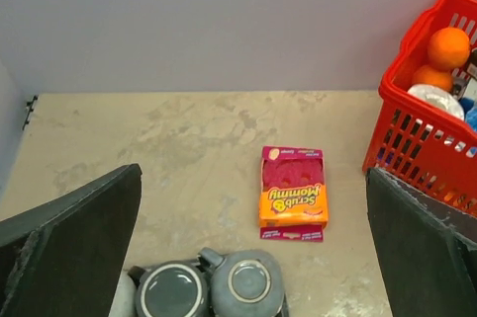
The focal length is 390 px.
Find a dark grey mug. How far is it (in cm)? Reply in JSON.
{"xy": [171, 299], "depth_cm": 45.4}
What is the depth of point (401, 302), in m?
0.109
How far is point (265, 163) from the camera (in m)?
0.647
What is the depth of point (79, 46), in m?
0.673
